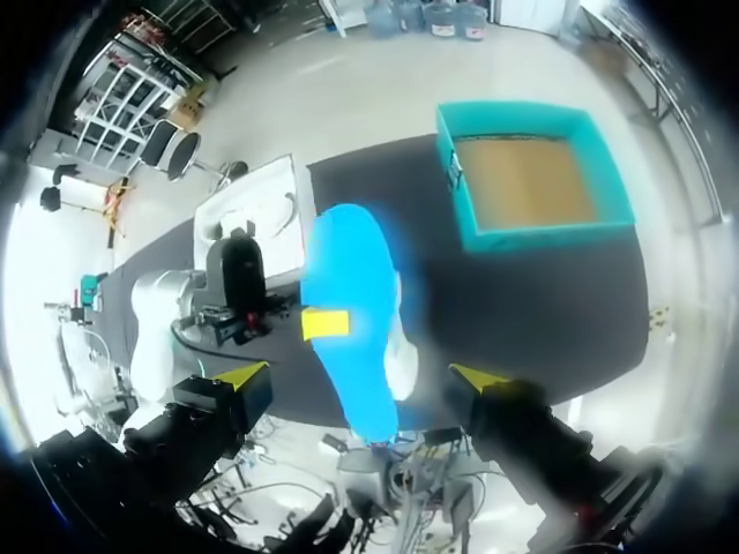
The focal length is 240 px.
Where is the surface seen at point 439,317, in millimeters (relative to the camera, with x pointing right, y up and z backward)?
(164, -81, -498)

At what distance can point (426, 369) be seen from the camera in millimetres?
499

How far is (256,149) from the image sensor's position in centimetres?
167.7

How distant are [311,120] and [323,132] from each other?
19.8cm

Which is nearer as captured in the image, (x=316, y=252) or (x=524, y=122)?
(x=316, y=252)

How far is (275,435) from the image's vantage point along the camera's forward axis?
1483 mm

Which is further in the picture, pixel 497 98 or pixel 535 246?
pixel 497 98

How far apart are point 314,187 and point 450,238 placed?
365 millimetres

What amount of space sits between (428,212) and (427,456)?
1.208 metres

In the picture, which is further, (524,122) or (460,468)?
(460,468)

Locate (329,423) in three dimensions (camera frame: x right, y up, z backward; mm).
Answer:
(-85, -372, -555)

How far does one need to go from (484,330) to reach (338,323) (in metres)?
0.389

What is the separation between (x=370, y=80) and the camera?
143.1cm

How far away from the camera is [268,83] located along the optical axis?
1.752 metres

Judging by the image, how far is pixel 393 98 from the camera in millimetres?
1373

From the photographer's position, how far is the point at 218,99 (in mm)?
2000

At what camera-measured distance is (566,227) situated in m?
0.296
